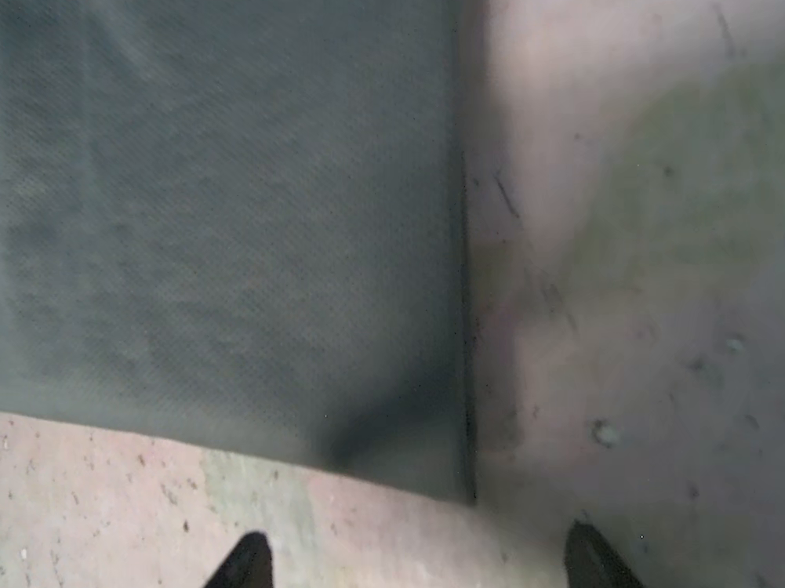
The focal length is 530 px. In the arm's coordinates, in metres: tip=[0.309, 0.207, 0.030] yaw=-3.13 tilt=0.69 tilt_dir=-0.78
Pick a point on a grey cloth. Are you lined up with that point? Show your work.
Grey cloth: at (171, 149)
Where the gripper would land if it went straight down: (441, 516)
Gap right in the image: about -0.061 m
Gap up in the image: about 0.073 m
Image right, in the arm's axes = (cos(yaw), sin(yaw)) = (cos(-3.13), sin(-3.13)) = (-1.000, -0.012)
Image up, in the arm's axes = (-sin(yaw), cos(yaw)) = (0.012, -1.000)
Move = gap right * image right + gap up * image up = -0.061 * (-1.000, -0.012) + 0.073 * (0.012, -1.000) = (0.062, -0.072) m
Target = tip + move = (0.309, 0.207) + (0.062, -0.072) = (0.371, 0.135) m
Distance to move = sqrt(0.062^2 + (-0.072)^2) = 0.095 m
Lined up (within 0.02 m)? 0.095 >= 0.02, so no
